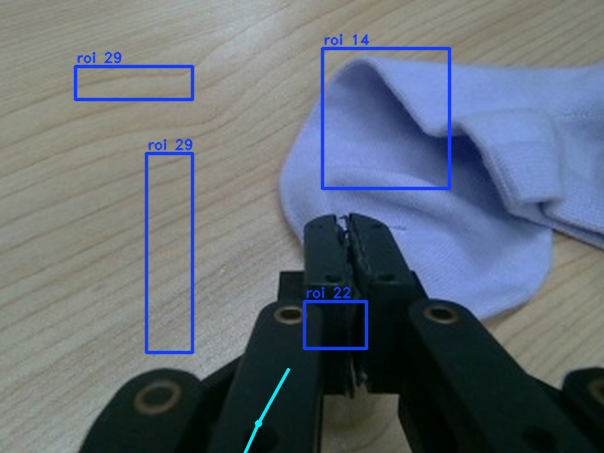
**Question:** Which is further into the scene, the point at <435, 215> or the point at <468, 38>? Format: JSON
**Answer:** {"answer": "point at <468, 38>"}

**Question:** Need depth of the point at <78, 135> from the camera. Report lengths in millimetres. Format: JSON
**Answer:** {"answer_mm": 130}

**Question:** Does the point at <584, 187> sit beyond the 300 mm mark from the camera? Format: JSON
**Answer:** {"answer": false}

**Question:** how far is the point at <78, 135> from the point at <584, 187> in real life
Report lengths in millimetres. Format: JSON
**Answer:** {"answer_mm": 160}

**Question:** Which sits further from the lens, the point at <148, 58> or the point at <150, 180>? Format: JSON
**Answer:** {"answer": "point at <148, 58>"}

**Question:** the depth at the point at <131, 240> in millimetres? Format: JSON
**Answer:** {"answer_mm": 114}

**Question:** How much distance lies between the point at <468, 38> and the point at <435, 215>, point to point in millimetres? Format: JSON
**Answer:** {"answer_mm": 99}

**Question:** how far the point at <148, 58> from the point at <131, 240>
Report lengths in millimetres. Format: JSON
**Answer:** {"answer_mm": 74}

